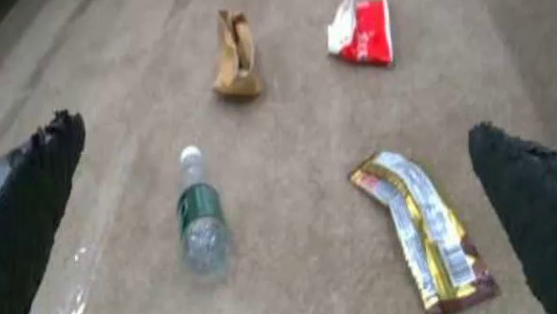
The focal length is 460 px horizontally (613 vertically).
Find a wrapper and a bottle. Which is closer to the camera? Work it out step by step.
Wrapper: pixel (425, 230), depth: about 50.9 cm
Bottle: pixel (202, 221), depth: about 56.1 cm
Comparison: 50.9 < 56.1
Closer to the camera: wrapper
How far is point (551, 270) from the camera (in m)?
0.093
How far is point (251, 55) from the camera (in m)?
0.772
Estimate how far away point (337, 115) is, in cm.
70.5
